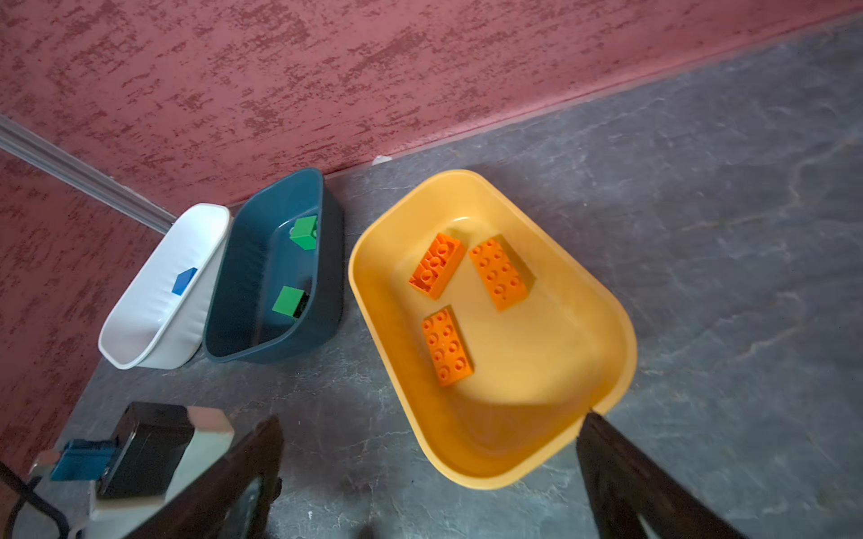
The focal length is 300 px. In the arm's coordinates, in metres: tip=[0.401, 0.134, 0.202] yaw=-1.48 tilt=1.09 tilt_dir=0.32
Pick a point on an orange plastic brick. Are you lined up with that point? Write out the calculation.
Orange plastic brick: at (445, 343)
Spot straight below the gripper: (514, 453)
Gap right in the image ~ -0.052 m
Gap up in the image ~ 0.086 m
Image right, in the arm's axes = (cos(yaw), sin(yaw)) = (cos(-1.48), sin(-1.48)) = (0.091, -0.996)
Image up, in the arm's axes = (-sin(yaw), cos(yaw)) = (0.996, 0.091)
Move = gap right * image right + gap up * image up = -0.052 * (0.091, -0.996) + 0.086 * (0.996, 0.091) = (0.081, 0.060) m
Goal = tip + move = (0.401, 0.134) + (0.081, 0.060) = (0.482, 0.194) m
Length of the move = sqrt(0.081**2 + 0.060**2) = 0.101 m
Lined up (within 0.02 m)? 0.101 >= 0.02, so no
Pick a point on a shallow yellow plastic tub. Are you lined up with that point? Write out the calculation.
Shallow yellow plastic tub: at (553, 351)
Spot straight below the gripper: (514, 453)
Gap right in the image ~ 0.040 m
Gap up in the image ~ 0.070 m
Image right, in the arm's axes = (cos(yaw), sin(yaw)) = (cos(-1.48), sin(-1.48)) = (0.091, -0.996)
Image up, in the arm's axes = (-sin(yaw), cos(yaw)) = (0.996, 0.091)
Move = gap right * image right + gap up * image up = 0.040 * (0.091, -0.996) + 0.070 * (0.996, 0.091) = (0.073, -0.033) m
Goal = tip + move = (0.401, 0.134) + (0.073, -0.033) = (0.474, 0.101) m
Length of the move = sqrt(0.073**2 + (-0.033)**2) = 0.080 m
Lined up (within 0.02 m)? 0.080 >= 0.02, so no
